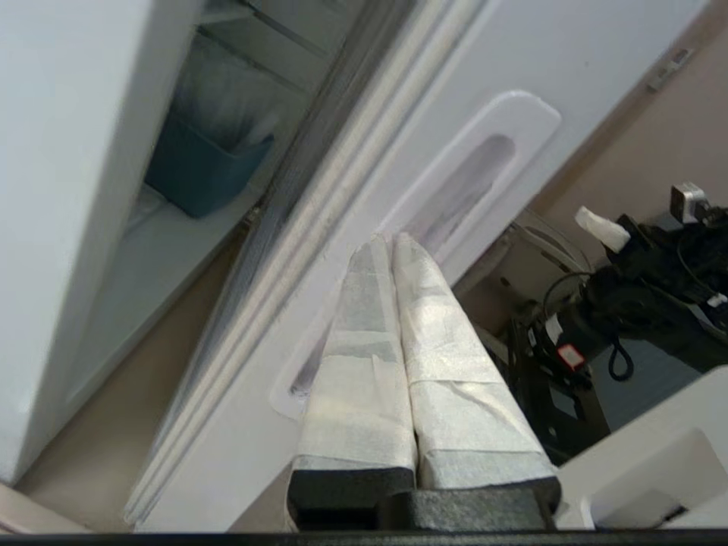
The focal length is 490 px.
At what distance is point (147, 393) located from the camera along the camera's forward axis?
364 mm

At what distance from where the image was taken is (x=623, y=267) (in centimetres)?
72.3

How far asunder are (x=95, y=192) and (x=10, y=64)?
3.9 cm

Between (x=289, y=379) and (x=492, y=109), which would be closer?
(x=492, y=109)

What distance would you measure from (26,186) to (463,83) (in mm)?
136

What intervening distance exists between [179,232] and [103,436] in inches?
7.27

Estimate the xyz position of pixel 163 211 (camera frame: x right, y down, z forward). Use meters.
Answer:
(-0.183, -0.056, 0.444)

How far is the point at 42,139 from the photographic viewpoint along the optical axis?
0.141 meters

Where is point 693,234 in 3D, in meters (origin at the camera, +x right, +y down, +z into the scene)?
(0.454, -0.053, 0.695)

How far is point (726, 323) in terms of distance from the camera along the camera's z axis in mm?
733

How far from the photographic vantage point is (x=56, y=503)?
0.283 meters

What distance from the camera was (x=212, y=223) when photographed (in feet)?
1.541

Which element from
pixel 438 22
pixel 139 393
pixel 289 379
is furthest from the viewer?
pixel 139 393

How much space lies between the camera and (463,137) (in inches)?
5.52

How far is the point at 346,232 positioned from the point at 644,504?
0.523 metres

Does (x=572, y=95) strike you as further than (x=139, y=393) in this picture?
No

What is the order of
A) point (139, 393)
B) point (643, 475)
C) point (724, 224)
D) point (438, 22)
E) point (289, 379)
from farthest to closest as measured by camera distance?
point (724, 224), point (643, 475), point (139, 393), point (289, 379), point (438, 22)

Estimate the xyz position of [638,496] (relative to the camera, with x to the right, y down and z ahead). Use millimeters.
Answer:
(278, 227, 506)

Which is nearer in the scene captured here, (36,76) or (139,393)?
(36,76)

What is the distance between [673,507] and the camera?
505 mm

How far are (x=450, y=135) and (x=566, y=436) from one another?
2.139 ft

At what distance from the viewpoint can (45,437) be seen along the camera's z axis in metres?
0.265

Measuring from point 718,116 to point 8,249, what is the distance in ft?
5.709
